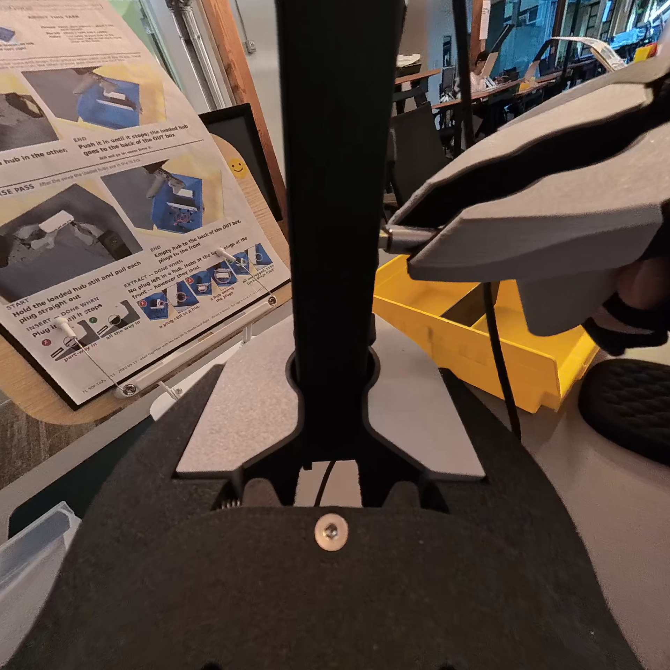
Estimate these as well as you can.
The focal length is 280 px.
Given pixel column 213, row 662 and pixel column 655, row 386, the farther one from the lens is pixel column 655, row 386.
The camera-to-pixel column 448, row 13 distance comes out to 4.402 m.
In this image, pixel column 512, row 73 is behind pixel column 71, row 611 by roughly 3.987 m.
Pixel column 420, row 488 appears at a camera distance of 0.064 m.
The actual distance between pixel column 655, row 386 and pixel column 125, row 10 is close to 4.897 m.
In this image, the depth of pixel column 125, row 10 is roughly 2.863 m.
